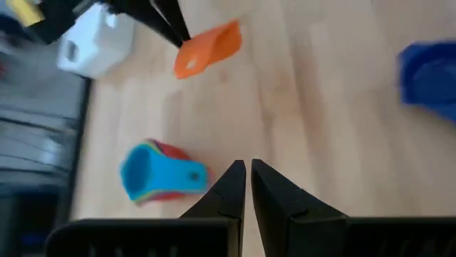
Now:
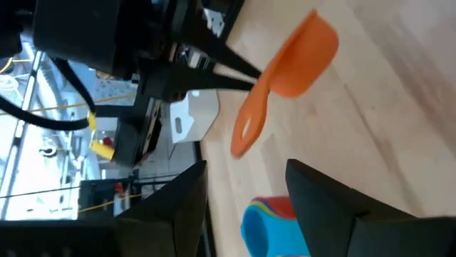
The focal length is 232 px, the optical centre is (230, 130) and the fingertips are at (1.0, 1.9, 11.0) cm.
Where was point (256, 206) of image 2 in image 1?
[147, 145]
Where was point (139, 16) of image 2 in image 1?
out of view
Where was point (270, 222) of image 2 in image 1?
[157, 159]
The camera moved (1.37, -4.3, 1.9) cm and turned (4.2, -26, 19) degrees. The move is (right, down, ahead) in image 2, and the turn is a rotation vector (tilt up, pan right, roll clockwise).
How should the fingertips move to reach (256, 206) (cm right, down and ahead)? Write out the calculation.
Match in image 1: (147, 145)
Lens distortion: small
Corrected for the turn = (147, 145) rotated by (-4.2, 26, -19) degrees = (265, 169)
Shift in y = 169 − 206 = -37 px
Pixels from centre = 169 − 130 = 39 px
Depth = (focal length × move down − pixels from centre × move ahead) ÷ shift = (232 × (-4.3) − 39 × 1.9) ÷ (-37) = (-997.6 − 74.1) ÷ (-37) = -1071.7 ÷ (-37) = 29.0 cm
Right of the camera ≈ 3.4 cm
Down from the camera ≈ 9.5 cm
From the fingertips = (right, down, depth) − fingertips = (3.4, 9.5, 29.0) − (1.0, 1.9, 11.0) = (2.4, 7.6, 18.0) cm
Would the fingertips close on that exact spot? no
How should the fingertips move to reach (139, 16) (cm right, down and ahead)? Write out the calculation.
Match in image 1: out of view, so can't triangulate
Depth ≈ 14.7 cm
Right of the camera = (x − centre x) × depth ÷ focal length = (139 − 230) × 14.7 ÷ 232 = -5.8 cm
Down from the camera = (y − centre y) × depth ÷ focal length = (16 − 130) × 14.7 ÷ 232 = -7.2 cm
From the fingertips = (right, down, depth) − fingertips = (-5.8, -7.2, 14.7) − (1.0, 1.9, 11.0) = (-6.8, -9.1, 3.7) cm
Would the fingertips close on that exact spot? no
